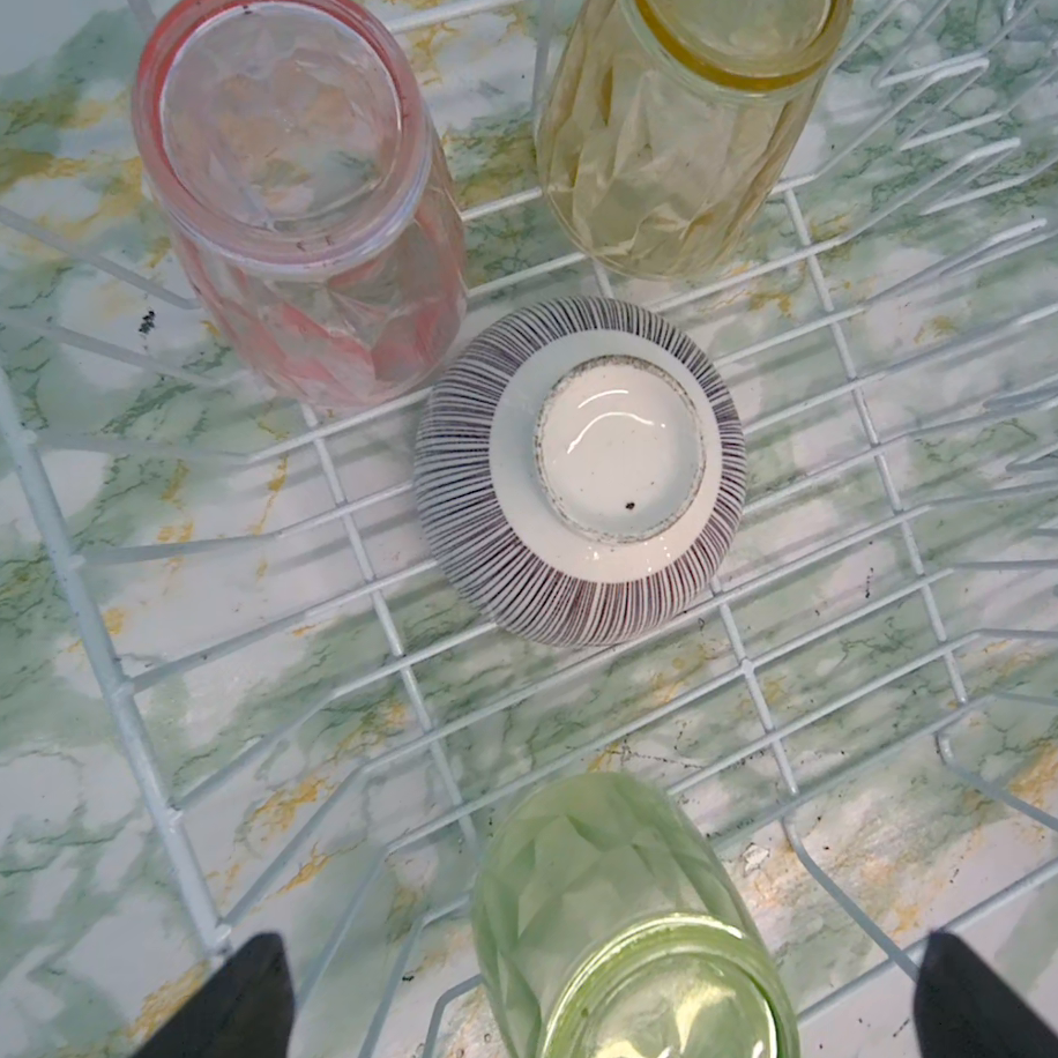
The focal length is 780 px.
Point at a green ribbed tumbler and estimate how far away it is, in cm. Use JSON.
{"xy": [639, 1004], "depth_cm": 17.9}
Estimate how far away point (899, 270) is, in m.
0.33
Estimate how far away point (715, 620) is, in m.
0.31
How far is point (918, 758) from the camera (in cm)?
32.4
